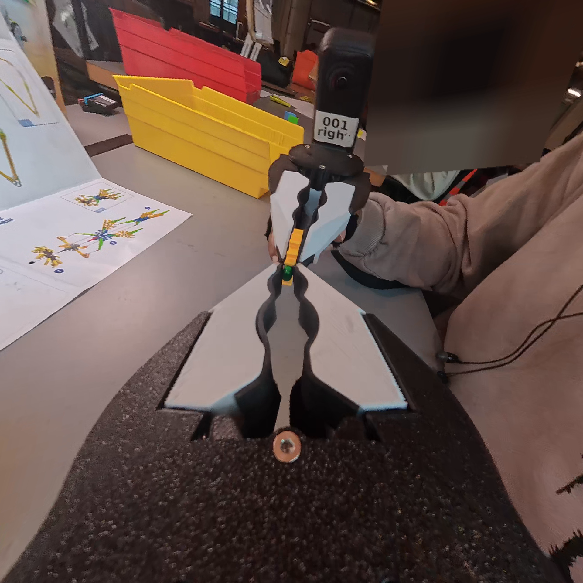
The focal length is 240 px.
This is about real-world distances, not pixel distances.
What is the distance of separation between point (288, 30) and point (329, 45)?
6653 mm

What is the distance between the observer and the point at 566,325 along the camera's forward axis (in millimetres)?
205

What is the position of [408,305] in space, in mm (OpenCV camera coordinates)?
(174, 21, 364)

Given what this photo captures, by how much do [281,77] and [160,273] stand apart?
152.3 cm

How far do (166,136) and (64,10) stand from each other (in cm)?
321.7

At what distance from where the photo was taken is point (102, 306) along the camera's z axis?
0.741ft

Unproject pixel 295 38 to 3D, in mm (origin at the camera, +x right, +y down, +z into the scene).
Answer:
(85, -4881, 4717)

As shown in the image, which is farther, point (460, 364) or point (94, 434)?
point (460, 364)

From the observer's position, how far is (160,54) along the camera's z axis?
0.532 m

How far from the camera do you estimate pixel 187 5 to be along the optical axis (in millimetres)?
2536

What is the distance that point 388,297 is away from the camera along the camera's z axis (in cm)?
36.5

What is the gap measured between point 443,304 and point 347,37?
1.237 ft

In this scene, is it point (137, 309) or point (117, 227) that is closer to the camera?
point (137, 309)

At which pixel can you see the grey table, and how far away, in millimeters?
(195,284), 277 millimeters

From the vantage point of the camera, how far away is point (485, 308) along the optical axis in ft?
0.909

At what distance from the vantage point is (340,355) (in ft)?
0.258

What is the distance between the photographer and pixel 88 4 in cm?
197.3
